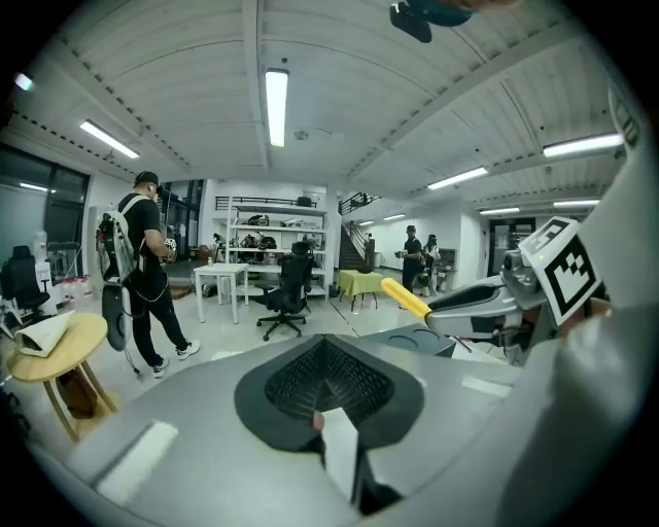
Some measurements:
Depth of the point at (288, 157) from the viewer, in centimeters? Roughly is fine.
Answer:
280 centimeters from the camera.
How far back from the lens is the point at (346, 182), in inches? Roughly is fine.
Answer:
142 inches.
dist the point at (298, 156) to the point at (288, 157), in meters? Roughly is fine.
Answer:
Around 0.20 meters, point to point.
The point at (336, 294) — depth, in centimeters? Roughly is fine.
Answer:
351 centimeters from the camera.
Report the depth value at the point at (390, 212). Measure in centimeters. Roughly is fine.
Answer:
It's roughly 566 centimeters from the lens.
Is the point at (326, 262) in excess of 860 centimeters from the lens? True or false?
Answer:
false
